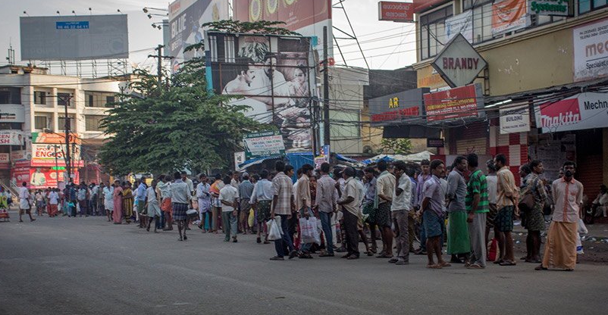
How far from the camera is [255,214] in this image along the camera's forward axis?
20.3m

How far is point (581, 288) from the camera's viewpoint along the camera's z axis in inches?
377

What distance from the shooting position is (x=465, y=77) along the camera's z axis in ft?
81.2

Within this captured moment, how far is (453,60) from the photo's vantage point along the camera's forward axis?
2456cm

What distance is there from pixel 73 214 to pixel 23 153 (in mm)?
28747

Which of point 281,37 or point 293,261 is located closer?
point 293,261

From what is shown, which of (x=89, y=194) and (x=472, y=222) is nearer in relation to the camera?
(x=472, y=222)

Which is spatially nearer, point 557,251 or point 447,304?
point 447,304

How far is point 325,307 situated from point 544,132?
1633 centimetres

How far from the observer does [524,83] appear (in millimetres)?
23356

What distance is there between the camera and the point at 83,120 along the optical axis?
239 feet

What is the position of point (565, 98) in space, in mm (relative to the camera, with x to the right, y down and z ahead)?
(7692, -1725, 20494)

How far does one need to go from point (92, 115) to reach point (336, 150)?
3291 centimetres

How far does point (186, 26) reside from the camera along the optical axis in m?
78.5

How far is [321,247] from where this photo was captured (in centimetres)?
1490

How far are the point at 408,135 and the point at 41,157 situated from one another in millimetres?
49205

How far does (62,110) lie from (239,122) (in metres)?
41.8

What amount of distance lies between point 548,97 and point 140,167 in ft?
68.5

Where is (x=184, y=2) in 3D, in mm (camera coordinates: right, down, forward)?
(-13501, -17531, 79175)

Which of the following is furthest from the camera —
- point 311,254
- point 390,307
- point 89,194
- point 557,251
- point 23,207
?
point 89,194

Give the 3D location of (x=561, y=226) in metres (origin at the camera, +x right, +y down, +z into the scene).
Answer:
(4.24, 1.14, 11.50)

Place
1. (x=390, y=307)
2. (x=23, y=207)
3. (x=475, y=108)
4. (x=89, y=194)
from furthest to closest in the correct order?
(x=89, y=194) > (x=23, y=207) > (x=475, y=108) > (x=390, y=307)

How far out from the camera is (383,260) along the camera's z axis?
43.8ft
